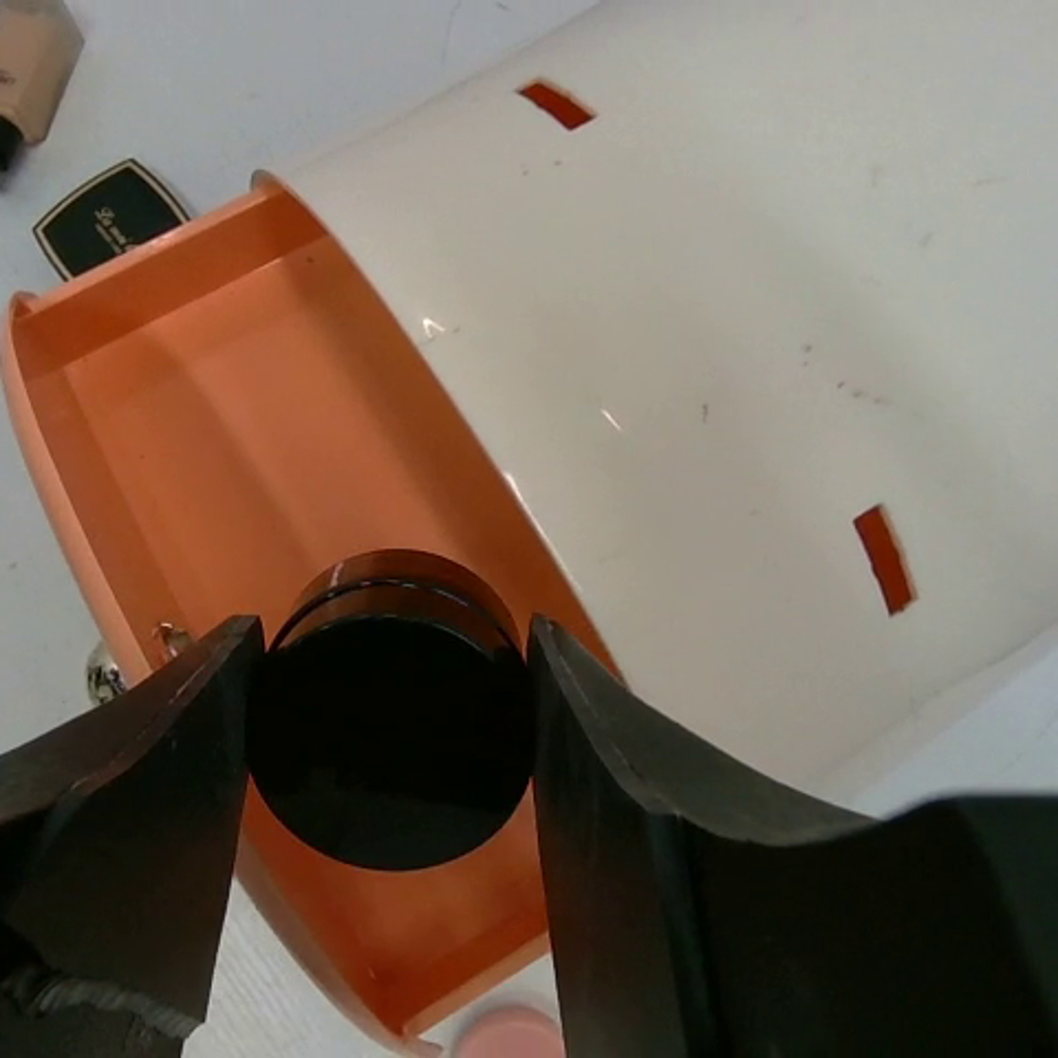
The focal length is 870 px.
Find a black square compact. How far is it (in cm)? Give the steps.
Location: (113, 214)
Edge pixels: (42, 249), (166, 185)
Apparent size = √((166 - 42)² + (249 - 185)²) = 140 px
True size ≈ 6.7 cm
Depth = focal length × true size / apparent size = 870 × 6.7 / 140 = 41.6 cm
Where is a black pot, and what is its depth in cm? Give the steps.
Location: (391, 739)
Edge pixels: (391, 549), (391, 871)
Apparent size = 871 - 549 = 322 px
True size ≈ 5.2 cm
Depth = focal length × true size / apparent size = 870 × 5.2 / 322 = 14.0 cm
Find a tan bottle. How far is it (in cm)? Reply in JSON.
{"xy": [14, 67], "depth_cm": 41.9}
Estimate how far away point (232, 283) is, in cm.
23.4
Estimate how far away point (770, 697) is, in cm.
16.5
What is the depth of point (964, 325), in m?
0.161
